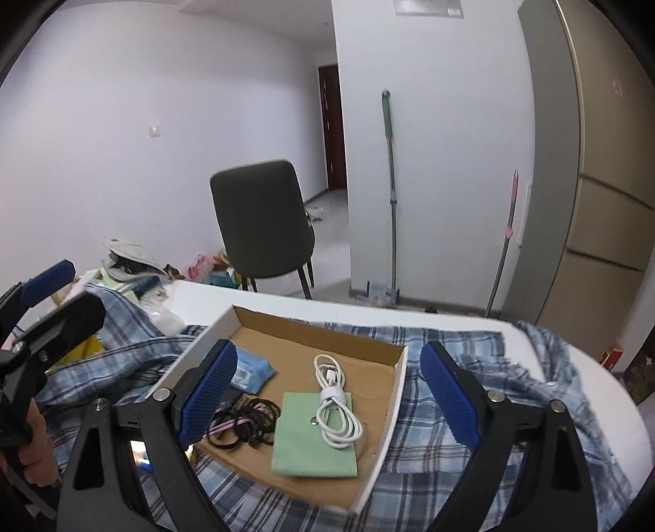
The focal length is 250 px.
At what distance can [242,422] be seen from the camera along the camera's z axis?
0.216 m

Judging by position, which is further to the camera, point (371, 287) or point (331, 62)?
point (331, 62)

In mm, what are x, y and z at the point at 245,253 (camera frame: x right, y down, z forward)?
(-368, -90, 1102)

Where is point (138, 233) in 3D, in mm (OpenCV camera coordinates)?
(-1274, -273, 1347)

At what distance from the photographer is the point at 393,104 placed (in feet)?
3.134

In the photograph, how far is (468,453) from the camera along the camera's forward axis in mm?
172

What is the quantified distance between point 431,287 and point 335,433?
1320 mm

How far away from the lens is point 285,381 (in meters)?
0.273

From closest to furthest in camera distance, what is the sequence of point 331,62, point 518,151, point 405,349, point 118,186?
point 405,349
point 518,151
point 118,186
point 331,62

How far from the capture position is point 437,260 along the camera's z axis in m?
1.269

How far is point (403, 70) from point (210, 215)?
5.958 ft

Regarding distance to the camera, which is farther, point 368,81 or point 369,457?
point 368,81

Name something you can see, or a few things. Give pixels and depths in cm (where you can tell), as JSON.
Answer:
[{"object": "mop", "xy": [391, 197], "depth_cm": 118.7}, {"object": "dark chair", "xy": [262, 221], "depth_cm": 101.1}, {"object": "coiled white cable", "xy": [336, 405]}, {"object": "green pouch", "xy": [313, 440], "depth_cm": 18.7}, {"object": "blue wet-wipe pack", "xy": [252, 370], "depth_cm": 25.9}, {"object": "blue plaid shirt", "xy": [424, 436], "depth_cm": 20.1}]

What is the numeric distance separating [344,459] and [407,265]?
1.284 metres

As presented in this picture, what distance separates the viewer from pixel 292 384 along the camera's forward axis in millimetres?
269

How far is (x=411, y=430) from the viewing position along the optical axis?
21.1cm

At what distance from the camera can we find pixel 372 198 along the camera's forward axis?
124.7 centimetres

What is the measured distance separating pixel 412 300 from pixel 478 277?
428 mm
